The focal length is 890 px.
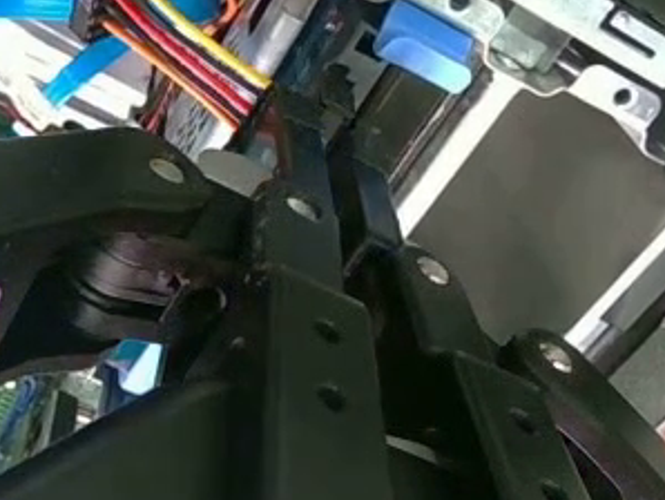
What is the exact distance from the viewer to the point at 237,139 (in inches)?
6.41

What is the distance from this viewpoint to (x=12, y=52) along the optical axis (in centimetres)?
30.4

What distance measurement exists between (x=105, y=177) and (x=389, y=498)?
52 mm

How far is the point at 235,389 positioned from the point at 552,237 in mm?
156

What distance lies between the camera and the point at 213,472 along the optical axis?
0.264 feet

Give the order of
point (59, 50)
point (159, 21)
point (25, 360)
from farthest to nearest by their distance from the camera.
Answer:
point (59, 50) → point (159, 21) → point (25, 360)

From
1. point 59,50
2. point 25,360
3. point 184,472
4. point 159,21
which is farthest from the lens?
point 59,50

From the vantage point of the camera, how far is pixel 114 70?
308 millimetres

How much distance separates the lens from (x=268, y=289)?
9.7cm

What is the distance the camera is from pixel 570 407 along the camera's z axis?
0.12 metres

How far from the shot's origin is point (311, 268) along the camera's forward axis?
11.1 cm

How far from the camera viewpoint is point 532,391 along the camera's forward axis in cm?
10.7

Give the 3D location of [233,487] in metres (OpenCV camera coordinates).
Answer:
(-0.009, 0.020, 0.077)

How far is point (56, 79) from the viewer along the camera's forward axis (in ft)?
0.81

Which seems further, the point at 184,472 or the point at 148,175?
the point at 148,175

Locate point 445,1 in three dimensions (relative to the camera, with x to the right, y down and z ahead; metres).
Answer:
(0.019, -0.042, 0.148)

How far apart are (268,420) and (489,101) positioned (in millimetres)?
102

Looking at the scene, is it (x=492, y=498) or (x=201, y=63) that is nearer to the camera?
(x=492, y=498)

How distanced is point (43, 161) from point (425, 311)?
5.4 centimetres

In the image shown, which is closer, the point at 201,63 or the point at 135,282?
the point at 135,282

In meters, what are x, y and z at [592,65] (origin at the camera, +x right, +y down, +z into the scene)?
(0.045, -0.032, 0.158)

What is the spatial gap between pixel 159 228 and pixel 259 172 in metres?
0.03
